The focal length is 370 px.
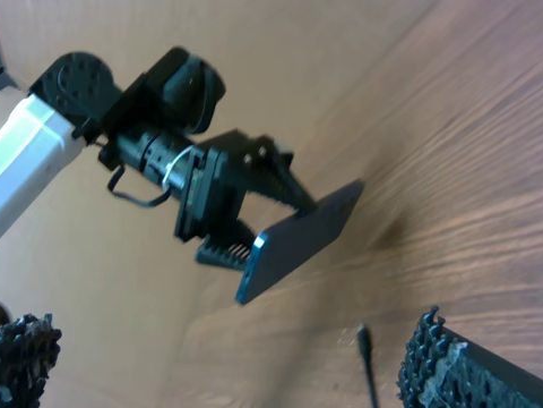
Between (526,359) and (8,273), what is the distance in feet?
3.393

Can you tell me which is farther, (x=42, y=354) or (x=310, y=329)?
(x=310, y=329)

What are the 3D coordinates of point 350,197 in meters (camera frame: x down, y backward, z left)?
(-0.006, -0.340, -0.070)

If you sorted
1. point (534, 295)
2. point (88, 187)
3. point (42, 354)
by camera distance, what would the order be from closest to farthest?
1. point (42, 354)
2. point (534, 295)
3. point (88, 187)

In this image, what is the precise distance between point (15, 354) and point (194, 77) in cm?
31.5

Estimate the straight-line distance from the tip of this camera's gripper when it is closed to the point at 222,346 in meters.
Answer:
0.633

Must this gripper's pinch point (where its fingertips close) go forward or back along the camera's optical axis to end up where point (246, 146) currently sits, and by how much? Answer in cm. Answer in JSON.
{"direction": "forward", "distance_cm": 19.6}

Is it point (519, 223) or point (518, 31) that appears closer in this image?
point (519, 223)

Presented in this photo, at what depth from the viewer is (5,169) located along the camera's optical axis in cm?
28.9

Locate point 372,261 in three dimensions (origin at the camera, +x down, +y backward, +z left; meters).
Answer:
(0.059, -0.392, -0.103)

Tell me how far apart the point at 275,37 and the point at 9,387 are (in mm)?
667

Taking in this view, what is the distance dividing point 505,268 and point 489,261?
14 mm

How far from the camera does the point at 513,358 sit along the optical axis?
9.07 inches

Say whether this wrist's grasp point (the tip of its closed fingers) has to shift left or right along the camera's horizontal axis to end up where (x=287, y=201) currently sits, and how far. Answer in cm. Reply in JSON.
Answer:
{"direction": "right", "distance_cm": 2.2}

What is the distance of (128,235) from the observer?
1034mm

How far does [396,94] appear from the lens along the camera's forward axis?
512 mm

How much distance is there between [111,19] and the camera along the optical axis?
70.8cm

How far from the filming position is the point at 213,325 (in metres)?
0.786

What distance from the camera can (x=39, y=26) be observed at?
77.4cm

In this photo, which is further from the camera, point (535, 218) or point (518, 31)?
point (518, 31)

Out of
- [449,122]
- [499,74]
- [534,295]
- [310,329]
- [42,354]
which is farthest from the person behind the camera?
[310,329]

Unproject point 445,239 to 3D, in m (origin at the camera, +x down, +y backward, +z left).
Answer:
(0.029, -0.319, -0.143)

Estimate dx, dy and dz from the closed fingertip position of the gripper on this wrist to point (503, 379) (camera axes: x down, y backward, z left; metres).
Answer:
(-0.004, 0.026, -0.050)

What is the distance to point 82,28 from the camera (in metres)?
0.747

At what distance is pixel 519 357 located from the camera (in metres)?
0.228

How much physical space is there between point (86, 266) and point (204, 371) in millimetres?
469

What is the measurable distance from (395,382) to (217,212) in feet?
0.657
